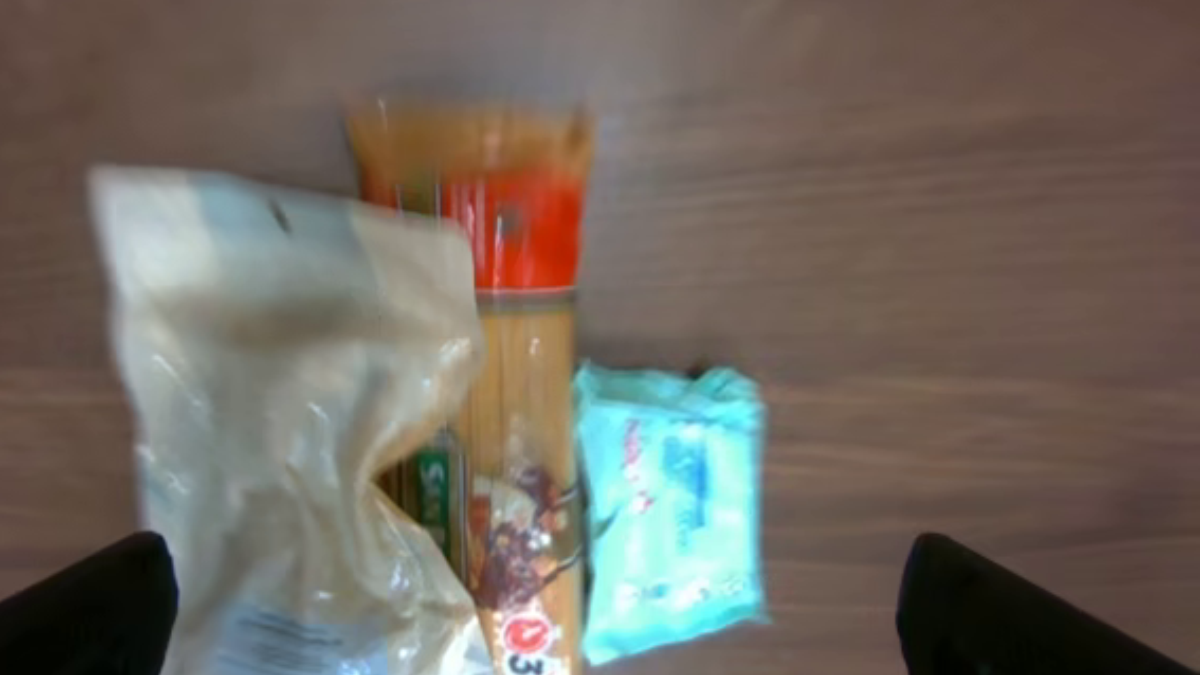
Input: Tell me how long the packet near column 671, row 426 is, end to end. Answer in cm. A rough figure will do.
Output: I'd say 12 cm.
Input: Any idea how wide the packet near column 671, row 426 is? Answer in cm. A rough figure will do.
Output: The packet near column 671, row 426: about 7 cm.
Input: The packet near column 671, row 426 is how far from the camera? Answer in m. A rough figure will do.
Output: I'd say 0.29 m.
